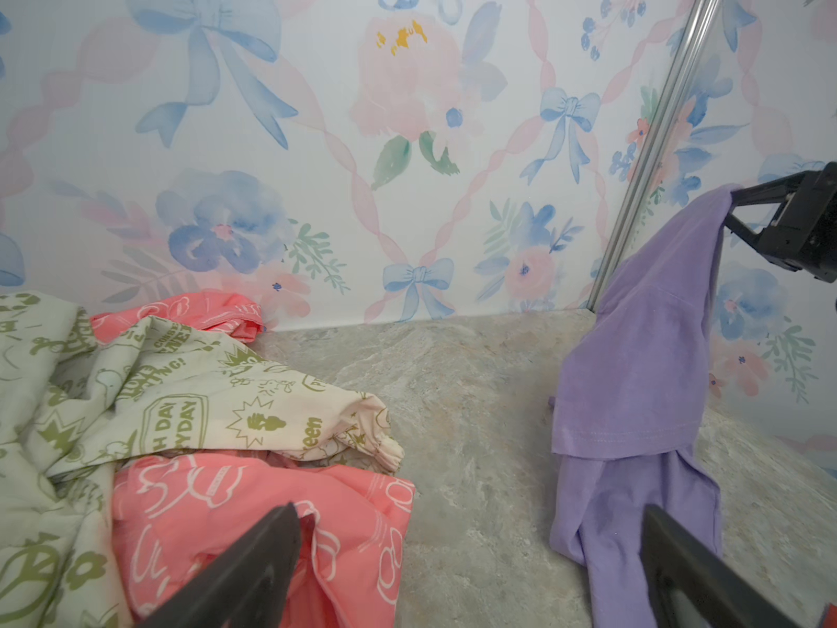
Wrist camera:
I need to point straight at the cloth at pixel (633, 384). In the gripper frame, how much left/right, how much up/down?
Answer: Right 15.4 centimeters / down 10.2 centimeters
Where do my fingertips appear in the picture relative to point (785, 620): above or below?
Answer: Above
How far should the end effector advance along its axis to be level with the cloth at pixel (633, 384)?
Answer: ~19.6 centimeters
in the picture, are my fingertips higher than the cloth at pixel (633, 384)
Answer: No
